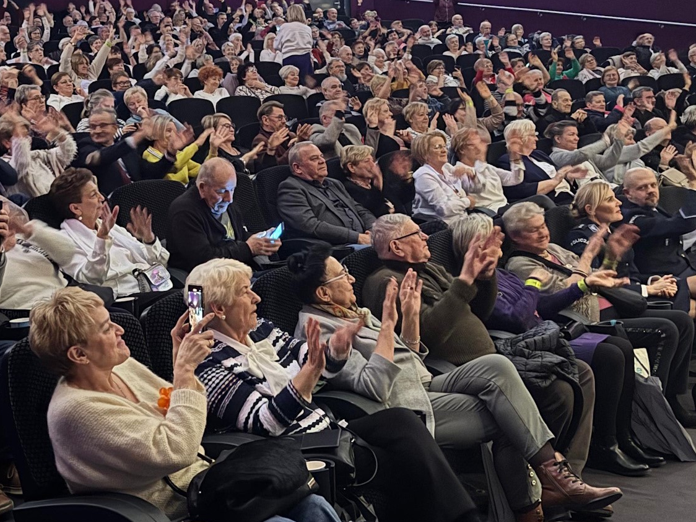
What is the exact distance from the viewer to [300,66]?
8559 millimetres

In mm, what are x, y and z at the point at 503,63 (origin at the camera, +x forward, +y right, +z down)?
(9335, 1298, -1672)

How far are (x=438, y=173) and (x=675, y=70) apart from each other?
19.0ft

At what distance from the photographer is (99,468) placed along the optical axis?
5.81 feet

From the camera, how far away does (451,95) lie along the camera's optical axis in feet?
26.3

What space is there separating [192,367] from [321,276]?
813 millimetres

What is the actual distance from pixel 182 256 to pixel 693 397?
73.6 inches

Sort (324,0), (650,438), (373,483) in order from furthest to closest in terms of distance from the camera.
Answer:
(324,0) > (650,438) > (373,483)

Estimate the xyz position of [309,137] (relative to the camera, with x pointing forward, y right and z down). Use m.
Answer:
(4.96, -0.18, -0.57)

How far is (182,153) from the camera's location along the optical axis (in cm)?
434

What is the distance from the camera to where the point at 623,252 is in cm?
387

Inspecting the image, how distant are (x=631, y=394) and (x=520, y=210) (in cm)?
67

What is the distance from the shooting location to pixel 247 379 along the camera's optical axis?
87.6 inches

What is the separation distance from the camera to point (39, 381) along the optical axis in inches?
72.2

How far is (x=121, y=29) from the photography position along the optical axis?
10104 millimetres

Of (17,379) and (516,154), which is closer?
(17,379)

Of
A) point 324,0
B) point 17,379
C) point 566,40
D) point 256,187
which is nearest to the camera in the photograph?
point 17,379

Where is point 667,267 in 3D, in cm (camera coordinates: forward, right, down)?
(426, 120, 3)

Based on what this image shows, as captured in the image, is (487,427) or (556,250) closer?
(487,427)

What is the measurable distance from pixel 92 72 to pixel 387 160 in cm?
311

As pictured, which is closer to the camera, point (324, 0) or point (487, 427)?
point (487, 427)

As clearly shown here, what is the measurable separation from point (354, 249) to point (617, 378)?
0.86 m

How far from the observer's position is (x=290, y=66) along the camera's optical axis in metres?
7.31
